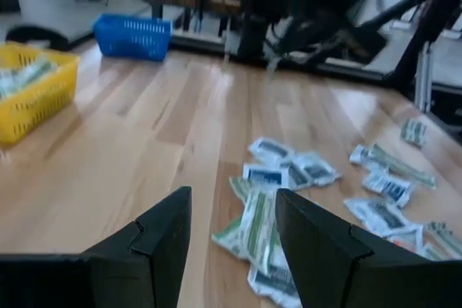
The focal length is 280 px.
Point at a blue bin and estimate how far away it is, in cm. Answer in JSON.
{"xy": [132, 37], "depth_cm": 54.5}
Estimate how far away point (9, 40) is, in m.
0.491
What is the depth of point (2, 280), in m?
0.035
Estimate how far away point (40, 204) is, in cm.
24.5
